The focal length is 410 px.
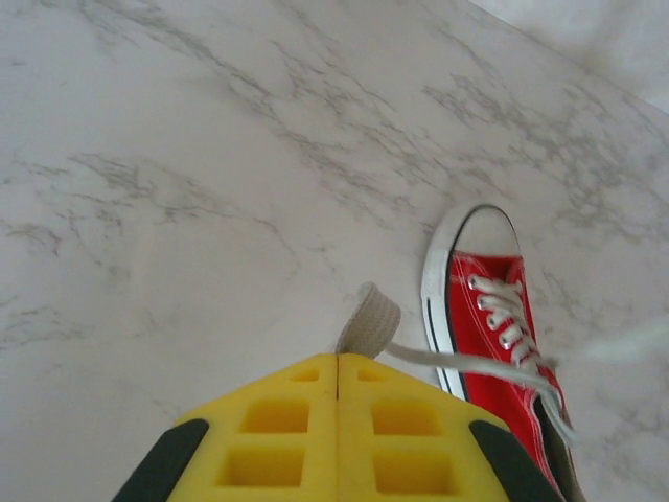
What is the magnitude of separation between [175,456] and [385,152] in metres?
0.328

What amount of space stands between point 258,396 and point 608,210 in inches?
21.83

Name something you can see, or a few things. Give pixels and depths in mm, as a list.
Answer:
- sneaker (491,324): 301 mm

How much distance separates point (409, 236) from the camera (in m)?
0.341

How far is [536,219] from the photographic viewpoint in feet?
1.396

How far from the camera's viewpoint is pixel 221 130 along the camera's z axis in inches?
11.51

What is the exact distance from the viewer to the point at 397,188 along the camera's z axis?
35.1 cm

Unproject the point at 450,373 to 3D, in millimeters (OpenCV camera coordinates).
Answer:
(85, 90, 297)

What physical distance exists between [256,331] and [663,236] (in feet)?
1.854

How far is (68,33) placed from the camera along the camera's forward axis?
0.263m

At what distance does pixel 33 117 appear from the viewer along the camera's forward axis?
0.239 metres

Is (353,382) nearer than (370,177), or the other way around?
(353,382)

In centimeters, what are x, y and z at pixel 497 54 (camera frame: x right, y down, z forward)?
(19.6, -23.3, 48.6)

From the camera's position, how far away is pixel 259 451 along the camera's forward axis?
0.059 meters

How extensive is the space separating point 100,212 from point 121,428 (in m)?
0.122

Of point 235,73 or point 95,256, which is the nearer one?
point 95,256

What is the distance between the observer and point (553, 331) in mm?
386

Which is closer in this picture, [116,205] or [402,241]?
[116,205]
